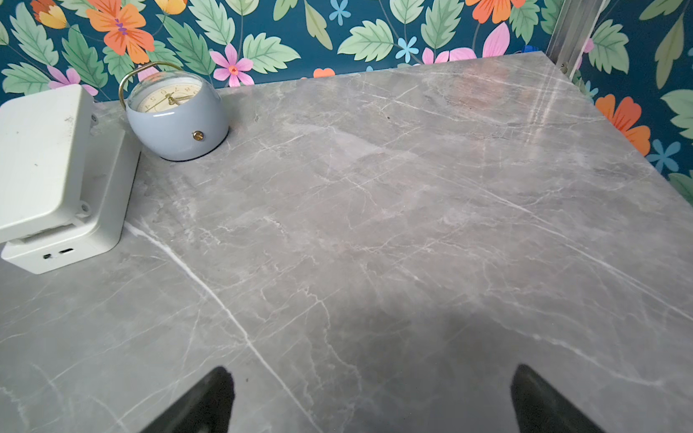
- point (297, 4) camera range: 14.2 in
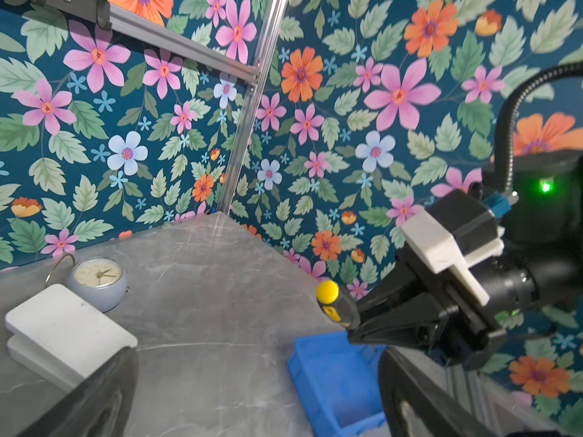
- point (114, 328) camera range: 12.0 in
